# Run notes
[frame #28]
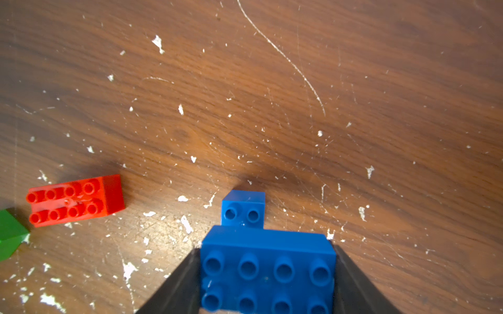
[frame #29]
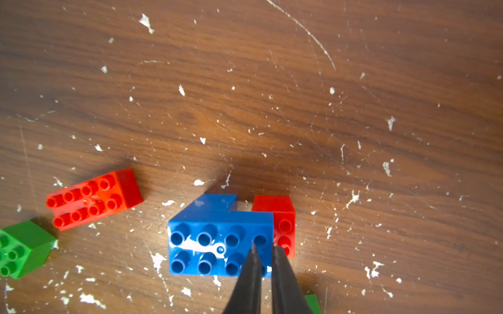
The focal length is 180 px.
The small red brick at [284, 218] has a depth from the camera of 0.121 m.
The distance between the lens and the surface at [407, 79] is 0.145 m.
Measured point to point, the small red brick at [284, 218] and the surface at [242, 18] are 0.154 m apart.
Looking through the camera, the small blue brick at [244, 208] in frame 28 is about 0.126 m away.
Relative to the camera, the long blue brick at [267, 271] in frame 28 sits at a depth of 0.077 m.
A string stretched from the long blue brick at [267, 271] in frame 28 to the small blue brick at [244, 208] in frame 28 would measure 0.053 m.
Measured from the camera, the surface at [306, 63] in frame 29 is 0.148 m away.
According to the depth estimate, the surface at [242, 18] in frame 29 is 0.148 m from the camera.
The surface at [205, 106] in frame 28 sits 0.166 m from the camera.
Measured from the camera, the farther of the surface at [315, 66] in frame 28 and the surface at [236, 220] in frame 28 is the surface at [315, 66] in frame 28.
